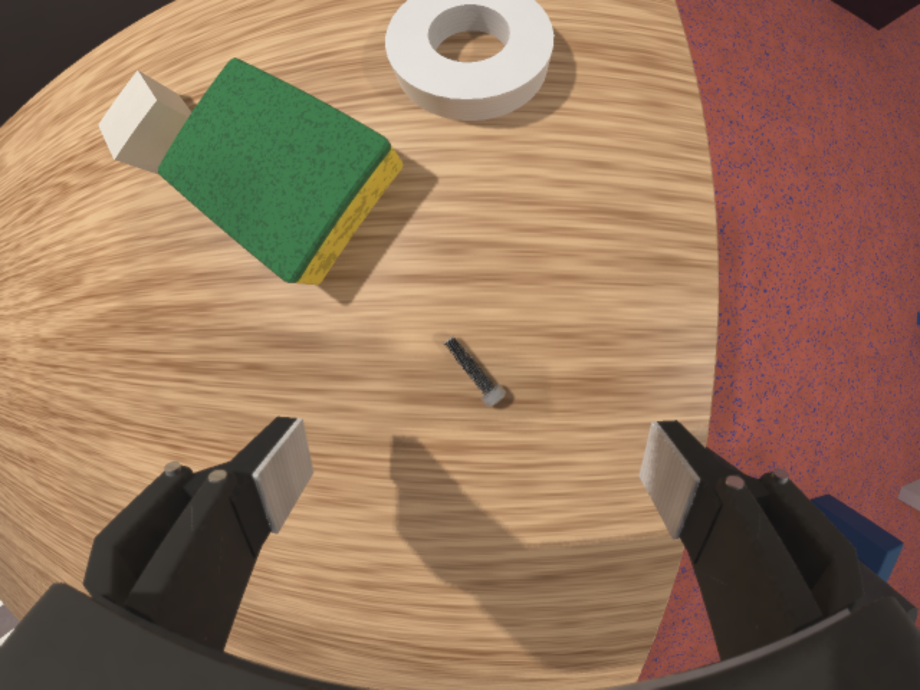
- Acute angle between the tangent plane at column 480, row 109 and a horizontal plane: 90°
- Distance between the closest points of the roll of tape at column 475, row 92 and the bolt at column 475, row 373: 3.4 in
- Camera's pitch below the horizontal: 83°
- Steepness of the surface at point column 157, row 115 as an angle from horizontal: 89°
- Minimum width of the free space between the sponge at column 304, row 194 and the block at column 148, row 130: 0.7 in
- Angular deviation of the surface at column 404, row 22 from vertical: 90°
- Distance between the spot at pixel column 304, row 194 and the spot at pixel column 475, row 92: 2.8 in
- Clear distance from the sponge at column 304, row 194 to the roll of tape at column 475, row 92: 1.0 in
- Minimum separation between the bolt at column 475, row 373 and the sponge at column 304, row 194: 2.1 in
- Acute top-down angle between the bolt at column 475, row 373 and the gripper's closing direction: 51°
